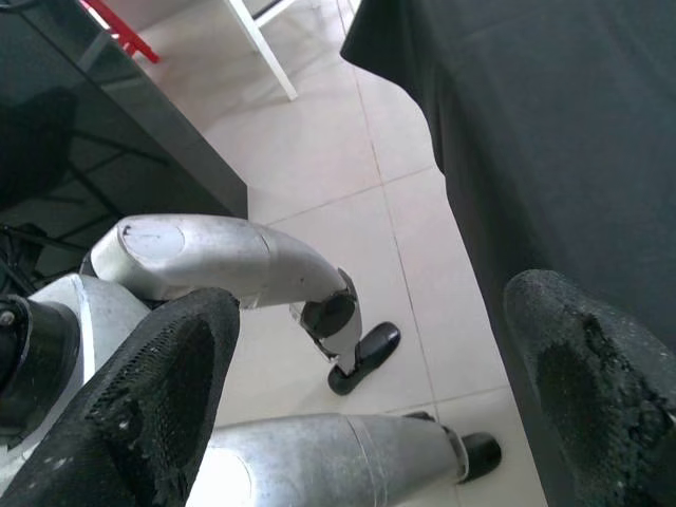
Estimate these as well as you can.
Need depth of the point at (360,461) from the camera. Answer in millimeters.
328 mm.
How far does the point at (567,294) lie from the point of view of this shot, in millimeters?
Depth: 84 mm.
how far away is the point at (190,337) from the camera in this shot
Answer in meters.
Roughly 0.077 m from the viewpoint.
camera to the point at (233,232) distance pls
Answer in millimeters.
Depth: 400 mm.
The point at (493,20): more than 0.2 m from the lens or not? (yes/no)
yes
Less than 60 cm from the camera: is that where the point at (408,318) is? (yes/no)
no
